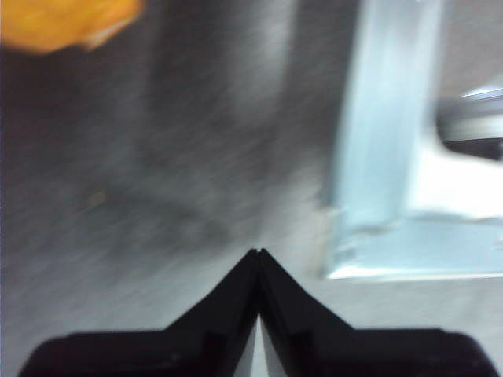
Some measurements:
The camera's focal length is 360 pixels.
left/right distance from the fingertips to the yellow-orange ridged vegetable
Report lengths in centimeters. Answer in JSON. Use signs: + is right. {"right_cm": -4.5}
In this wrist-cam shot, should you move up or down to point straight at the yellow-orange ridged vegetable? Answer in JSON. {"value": "up"}
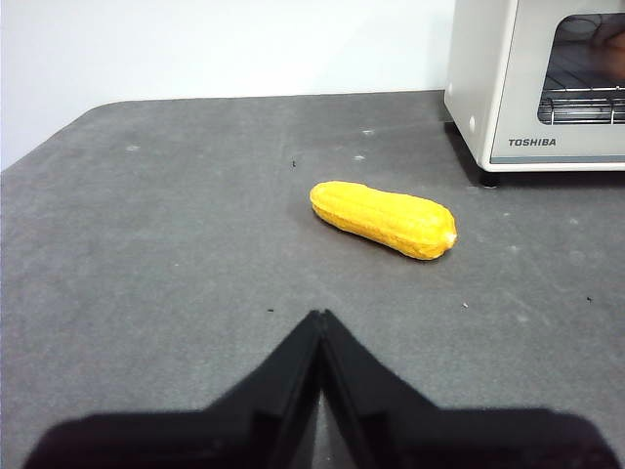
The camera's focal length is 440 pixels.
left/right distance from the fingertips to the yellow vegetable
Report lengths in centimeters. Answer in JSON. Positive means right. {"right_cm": 4.8}
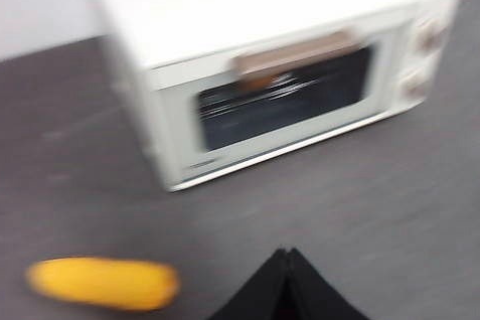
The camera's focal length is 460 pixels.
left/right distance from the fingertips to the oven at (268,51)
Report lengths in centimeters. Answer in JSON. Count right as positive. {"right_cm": -1.8}
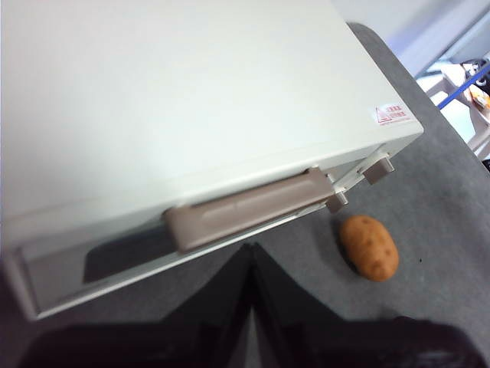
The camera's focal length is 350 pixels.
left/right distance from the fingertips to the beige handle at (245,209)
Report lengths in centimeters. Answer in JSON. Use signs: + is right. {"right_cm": -0.5}
